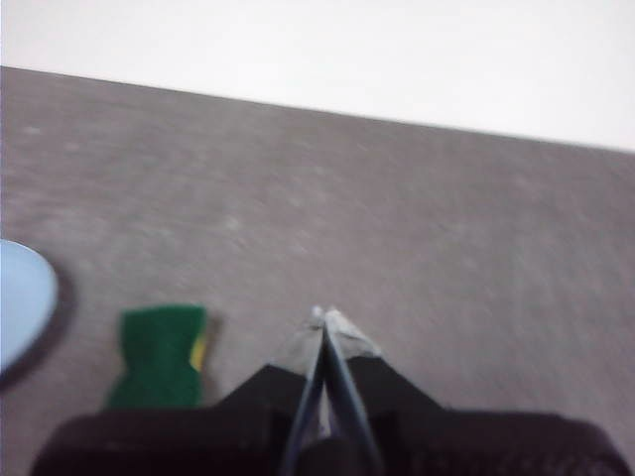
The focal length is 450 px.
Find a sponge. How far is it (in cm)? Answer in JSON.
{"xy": [160, 355], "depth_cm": 35.3}
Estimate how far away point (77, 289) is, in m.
0.435
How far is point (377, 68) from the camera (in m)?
0.731
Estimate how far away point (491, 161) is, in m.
0.691
